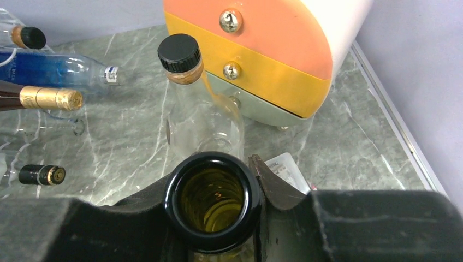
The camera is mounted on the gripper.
need width of the cap seen at 179,54
Answer:
~0.027m
nearer the camera? the blue bottle or the cap seen at 179,54
Answer:
the cap
